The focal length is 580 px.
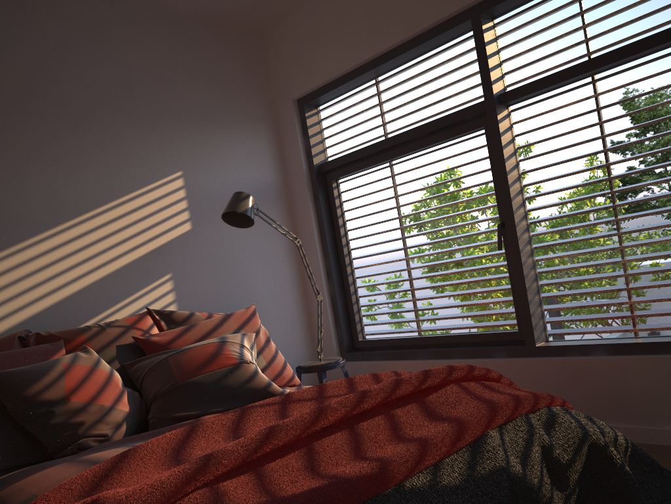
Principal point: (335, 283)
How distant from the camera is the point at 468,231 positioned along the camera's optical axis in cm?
350

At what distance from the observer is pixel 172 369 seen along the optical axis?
2605mm

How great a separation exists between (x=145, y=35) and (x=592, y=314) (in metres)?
3.13

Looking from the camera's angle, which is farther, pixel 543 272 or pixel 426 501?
pixel 543 272

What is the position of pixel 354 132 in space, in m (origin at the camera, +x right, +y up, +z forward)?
(0.13, 1.05, 4.05)

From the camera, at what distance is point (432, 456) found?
166 cm

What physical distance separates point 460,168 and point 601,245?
0.94m

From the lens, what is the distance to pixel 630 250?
2.86m

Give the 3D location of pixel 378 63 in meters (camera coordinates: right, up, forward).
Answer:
(0.27, 1.39, 3.67)

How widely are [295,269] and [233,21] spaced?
1.79m

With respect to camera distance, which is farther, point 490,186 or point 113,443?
point 490,186

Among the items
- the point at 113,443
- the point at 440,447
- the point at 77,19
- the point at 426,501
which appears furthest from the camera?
the point at 77,19

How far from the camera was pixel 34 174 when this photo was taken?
311 centimetres

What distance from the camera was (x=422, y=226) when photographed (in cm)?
373

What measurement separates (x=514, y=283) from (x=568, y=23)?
4.50ft

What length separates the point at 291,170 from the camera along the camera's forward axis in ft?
14.1

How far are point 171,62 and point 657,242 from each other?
305cm

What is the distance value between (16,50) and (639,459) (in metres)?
3.57

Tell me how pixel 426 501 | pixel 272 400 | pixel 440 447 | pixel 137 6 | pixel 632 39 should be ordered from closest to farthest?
pixel 426 501
pixel 440 447
pixel 272 400
pixel 632 39
pixel 137 6

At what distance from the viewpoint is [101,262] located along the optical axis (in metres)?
3.31

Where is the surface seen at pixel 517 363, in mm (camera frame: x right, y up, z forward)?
(998, -438, 3186)

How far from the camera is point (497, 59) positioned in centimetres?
321

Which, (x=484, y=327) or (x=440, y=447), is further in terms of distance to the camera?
(x=484, y=327)
